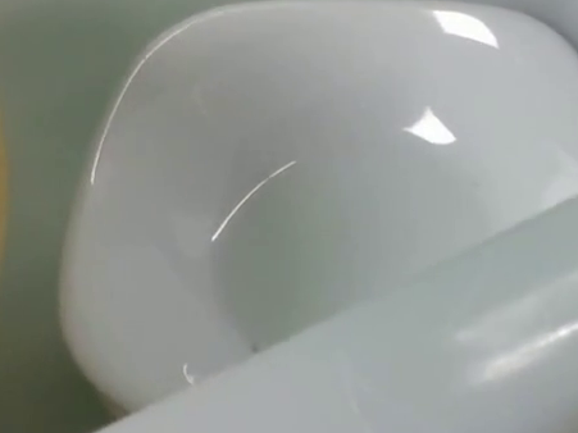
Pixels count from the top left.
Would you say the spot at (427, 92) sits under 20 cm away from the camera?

No

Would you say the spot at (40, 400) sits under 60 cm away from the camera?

Yes

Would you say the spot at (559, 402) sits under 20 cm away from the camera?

Yes

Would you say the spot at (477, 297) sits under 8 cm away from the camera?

No

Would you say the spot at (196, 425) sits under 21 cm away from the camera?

Yes

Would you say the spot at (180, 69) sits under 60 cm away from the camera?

Yes

